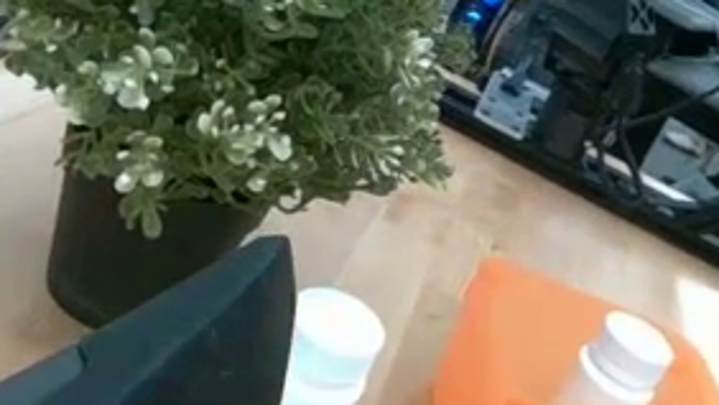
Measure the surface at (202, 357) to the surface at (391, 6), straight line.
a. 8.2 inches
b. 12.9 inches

a. 8.2 inches

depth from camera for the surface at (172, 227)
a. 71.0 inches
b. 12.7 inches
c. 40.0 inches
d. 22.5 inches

b. 12.7 inches

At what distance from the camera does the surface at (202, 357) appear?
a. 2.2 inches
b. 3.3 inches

b. 3.3 inches

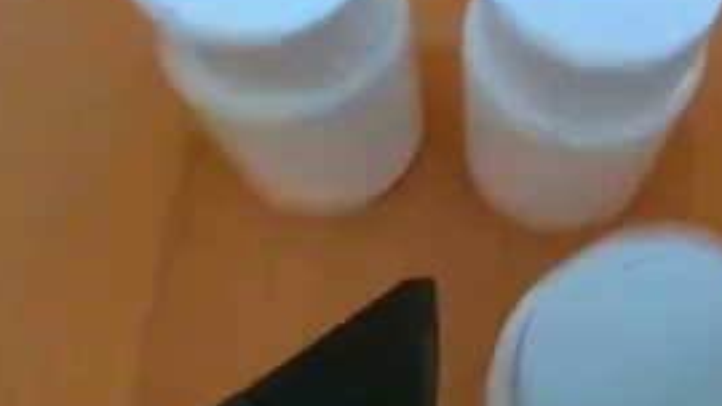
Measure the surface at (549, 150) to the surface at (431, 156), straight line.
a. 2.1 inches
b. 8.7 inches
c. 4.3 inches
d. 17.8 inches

a. 2.1 inches

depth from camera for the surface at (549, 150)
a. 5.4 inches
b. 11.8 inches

a. 5.4 inches

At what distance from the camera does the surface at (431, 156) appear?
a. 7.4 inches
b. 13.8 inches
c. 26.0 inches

a. 7.4 inches

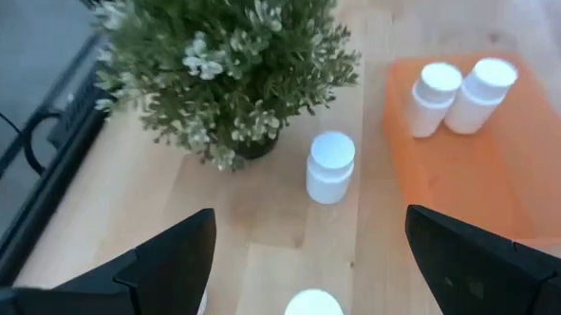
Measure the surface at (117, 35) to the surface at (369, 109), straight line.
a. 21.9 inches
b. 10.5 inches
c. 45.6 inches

b. 10.5 inches

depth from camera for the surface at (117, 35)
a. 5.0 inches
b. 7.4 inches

b. 7.4 inches

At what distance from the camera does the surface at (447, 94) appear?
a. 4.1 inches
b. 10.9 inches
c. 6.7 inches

b. 10.9 inches

